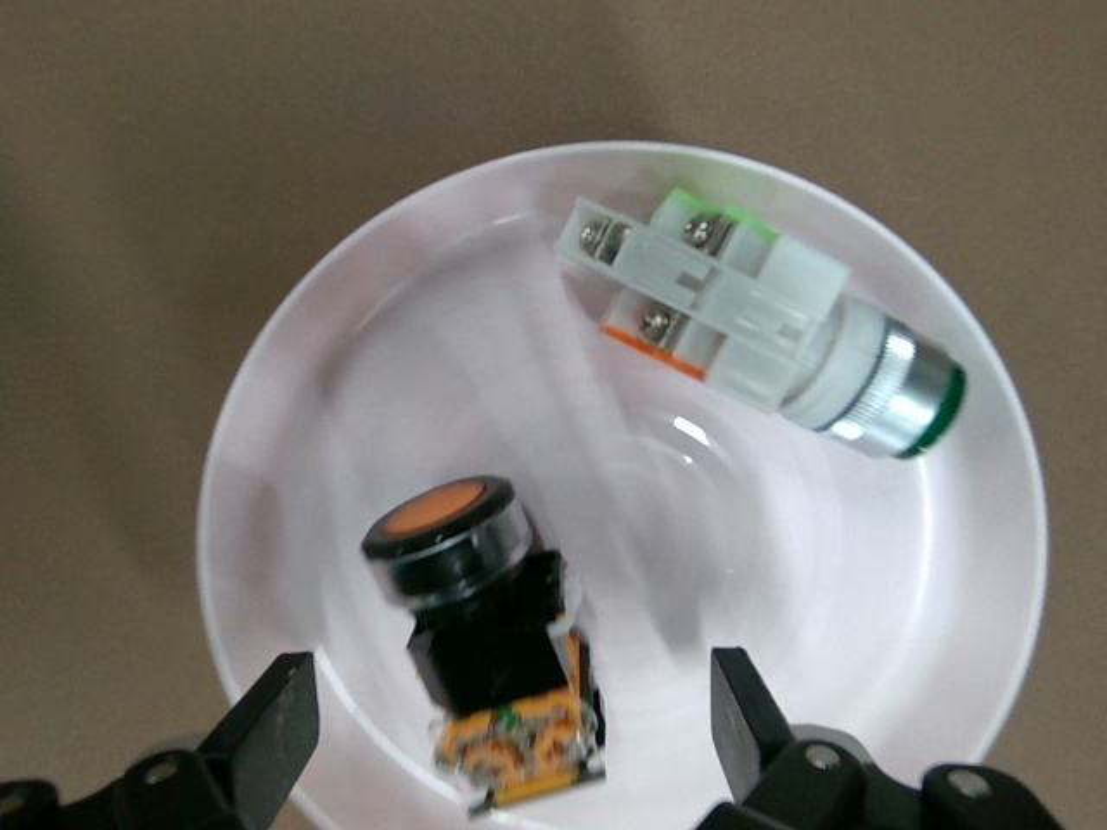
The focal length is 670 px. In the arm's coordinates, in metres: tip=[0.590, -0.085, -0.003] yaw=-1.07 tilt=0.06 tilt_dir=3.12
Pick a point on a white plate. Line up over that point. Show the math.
White plate: pixel (436, 353)
Where the gripper would land: (513, 661)
Error right in the image ≈ -0.015 m
Error up in the image ≈ 0.075 m
Image right, in the arm's axes = (cos(yaw), sin(yaw)) = (cos(-1.07), sin(-1.07)) = (0.480, -0.877)
Image up, in the arm's axes = (-sin(yaw), cos(yaw)) = (0.877, 0.480)
Move = error right * image right + error up * image up = -0.015 * (0.480, -0.877) + 0.075 * (0.877, 0.480) = (0.059, 0.049) m
Goal = tip + move = (0.590, -0.085) + (0.059, 0.049) = (0.649, -0.036) m
Length of the move = sqrt(0.059^2 + 0.049^2) = 0.077 m
Lined up before moving (within 0.02 m)? 0.077 >= 0.02, so no
